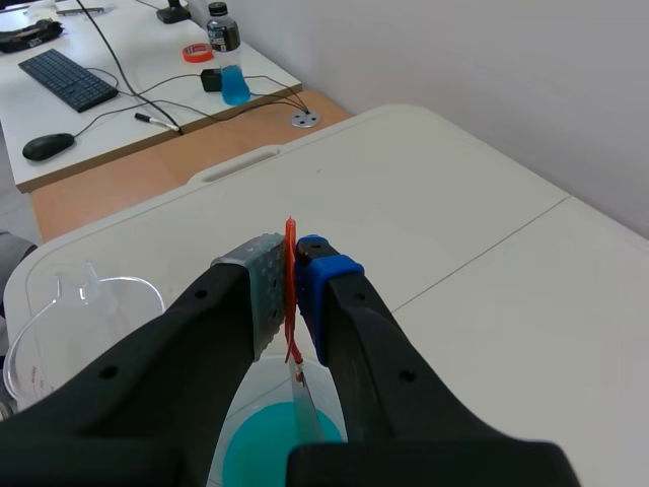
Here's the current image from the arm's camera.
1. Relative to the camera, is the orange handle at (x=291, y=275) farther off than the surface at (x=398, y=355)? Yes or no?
yes
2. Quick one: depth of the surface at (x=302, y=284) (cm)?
11.7
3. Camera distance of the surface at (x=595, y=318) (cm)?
34.1
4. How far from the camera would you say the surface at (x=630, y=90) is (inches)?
18.3
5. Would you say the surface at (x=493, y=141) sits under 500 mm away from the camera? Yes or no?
no
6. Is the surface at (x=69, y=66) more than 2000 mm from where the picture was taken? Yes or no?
no
